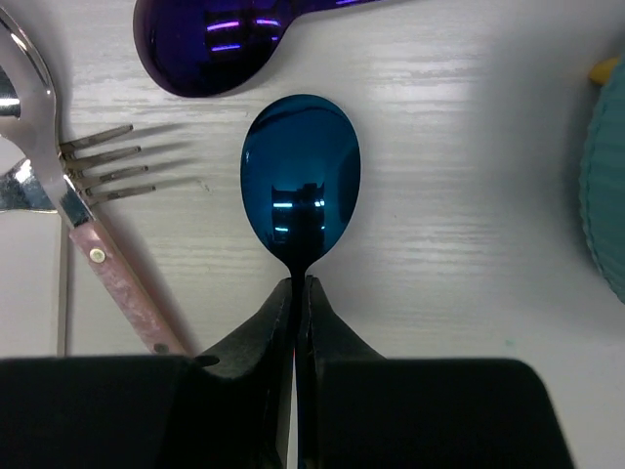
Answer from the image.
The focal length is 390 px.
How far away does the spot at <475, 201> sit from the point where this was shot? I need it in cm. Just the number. 14.4
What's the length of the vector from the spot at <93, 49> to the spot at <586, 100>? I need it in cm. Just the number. 17.0
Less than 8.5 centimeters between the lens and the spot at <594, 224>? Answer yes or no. no
